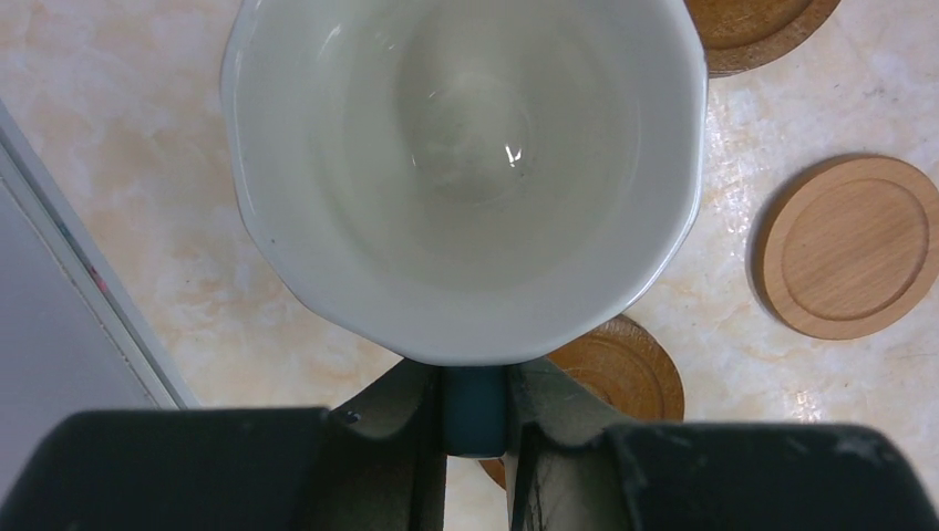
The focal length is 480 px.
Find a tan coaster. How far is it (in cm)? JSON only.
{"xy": [846, 257], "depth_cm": 22.7}
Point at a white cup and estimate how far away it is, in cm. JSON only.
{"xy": [464, 133], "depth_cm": 10.0}
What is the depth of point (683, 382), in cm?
24.7
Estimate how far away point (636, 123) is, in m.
0.082
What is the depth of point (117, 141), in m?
0.213
